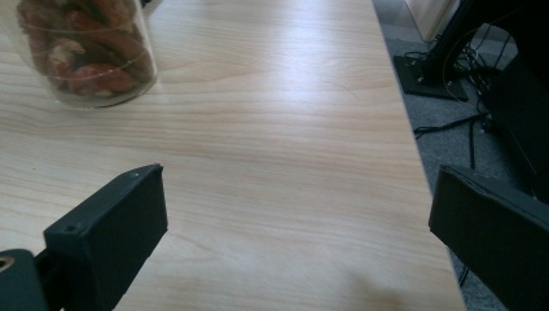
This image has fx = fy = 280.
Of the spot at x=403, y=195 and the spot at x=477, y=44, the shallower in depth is the spot at x=403, y=195.
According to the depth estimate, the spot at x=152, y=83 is 7 in from the camera.
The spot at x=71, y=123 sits 6 in from the camera.
